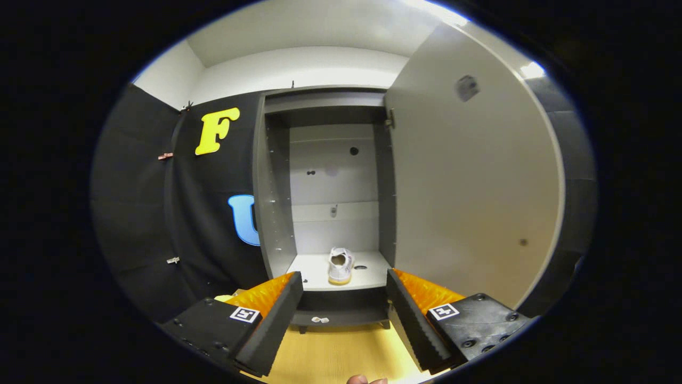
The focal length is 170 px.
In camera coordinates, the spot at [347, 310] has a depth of 48.7cm.
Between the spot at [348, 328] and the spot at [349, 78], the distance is 146.6cm.
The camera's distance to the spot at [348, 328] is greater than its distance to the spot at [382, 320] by 6.9cm.
